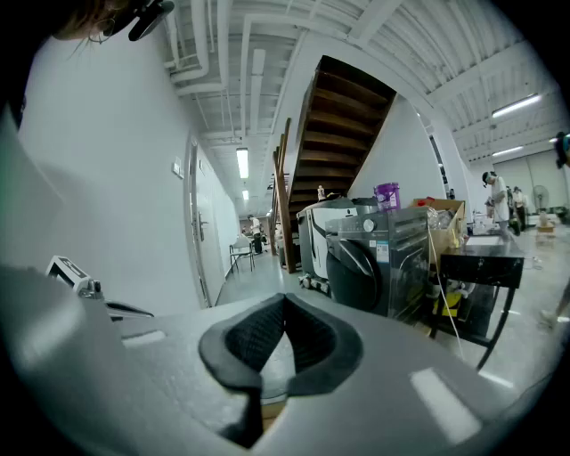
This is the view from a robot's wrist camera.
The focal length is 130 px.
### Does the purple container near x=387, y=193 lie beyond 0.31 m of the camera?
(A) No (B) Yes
B

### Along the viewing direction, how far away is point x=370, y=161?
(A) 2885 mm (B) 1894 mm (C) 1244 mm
B

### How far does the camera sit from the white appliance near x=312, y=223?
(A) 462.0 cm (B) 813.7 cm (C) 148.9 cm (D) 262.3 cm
C

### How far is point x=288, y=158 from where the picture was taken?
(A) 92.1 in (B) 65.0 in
A

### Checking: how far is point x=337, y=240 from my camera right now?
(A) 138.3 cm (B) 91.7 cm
B

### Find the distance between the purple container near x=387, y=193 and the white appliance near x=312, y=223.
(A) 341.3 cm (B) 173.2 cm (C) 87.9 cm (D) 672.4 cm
C

